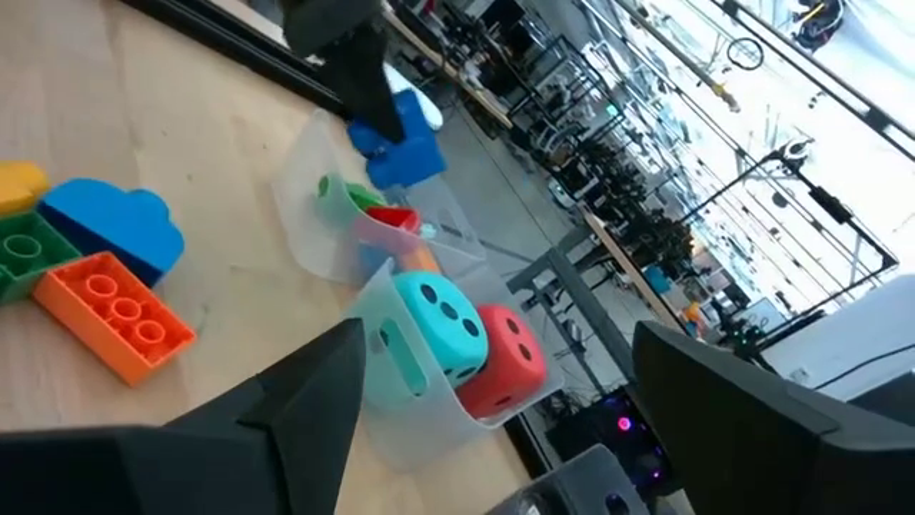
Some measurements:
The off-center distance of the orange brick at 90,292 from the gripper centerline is seven inches left.
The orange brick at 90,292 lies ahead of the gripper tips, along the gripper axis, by four inches.
